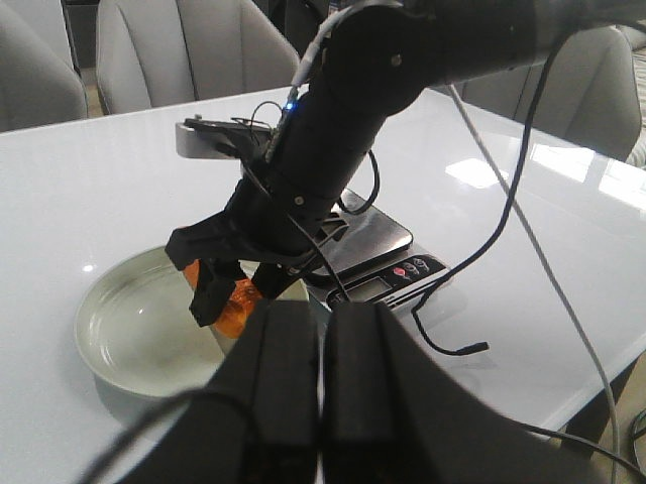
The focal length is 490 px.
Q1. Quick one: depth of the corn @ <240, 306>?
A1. 392 millimeters

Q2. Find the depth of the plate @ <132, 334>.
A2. 426 millimeters

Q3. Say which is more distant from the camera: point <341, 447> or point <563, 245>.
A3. Point <563, 245>

